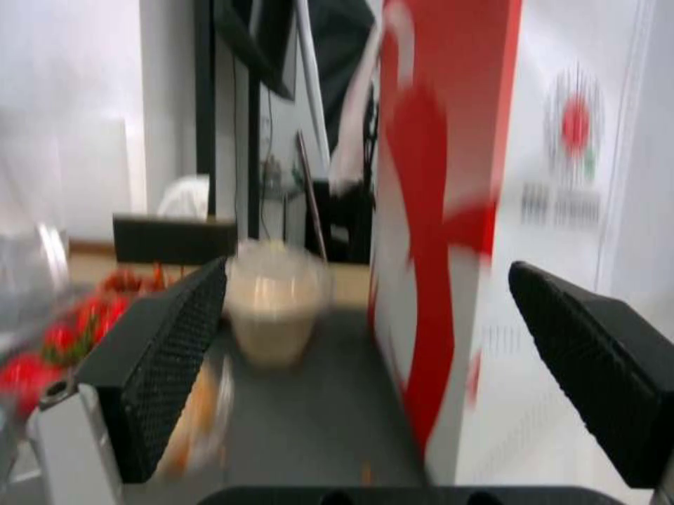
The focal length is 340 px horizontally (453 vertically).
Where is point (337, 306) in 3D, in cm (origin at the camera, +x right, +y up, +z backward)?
(0.2, -6.7, -55.5)

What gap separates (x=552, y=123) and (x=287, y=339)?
27.7cm

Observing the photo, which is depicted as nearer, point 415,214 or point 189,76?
point 415,214

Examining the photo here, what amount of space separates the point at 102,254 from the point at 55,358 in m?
0.50

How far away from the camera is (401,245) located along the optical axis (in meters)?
0.28

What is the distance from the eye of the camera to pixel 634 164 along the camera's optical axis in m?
0.19

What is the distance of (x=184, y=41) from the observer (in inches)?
35.19

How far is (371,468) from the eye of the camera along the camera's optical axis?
0.817 ft

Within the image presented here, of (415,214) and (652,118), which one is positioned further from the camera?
(415,214)

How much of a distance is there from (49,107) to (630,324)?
1.04m

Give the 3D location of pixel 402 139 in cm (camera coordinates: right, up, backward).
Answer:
(5.5, 7.0, -27.7)

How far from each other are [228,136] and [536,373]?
102.6cm

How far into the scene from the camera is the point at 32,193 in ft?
2.65

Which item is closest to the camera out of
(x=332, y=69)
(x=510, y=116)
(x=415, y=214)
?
(x=510, y=116)

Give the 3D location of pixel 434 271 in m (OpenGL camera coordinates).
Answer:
(0.067, -0.009, -0.230)

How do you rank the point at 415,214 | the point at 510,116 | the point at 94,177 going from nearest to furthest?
the point at 510,116
the point at 415,214
the point at 94,177

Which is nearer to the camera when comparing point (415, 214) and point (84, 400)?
point (84, 400)

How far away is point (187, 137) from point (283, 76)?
1.680 feet

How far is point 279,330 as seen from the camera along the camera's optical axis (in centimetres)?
35.2

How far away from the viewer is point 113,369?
7.1 cm

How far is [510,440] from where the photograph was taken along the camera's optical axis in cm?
19.8

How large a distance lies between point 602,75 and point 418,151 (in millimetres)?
110

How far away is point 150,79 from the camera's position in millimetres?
782
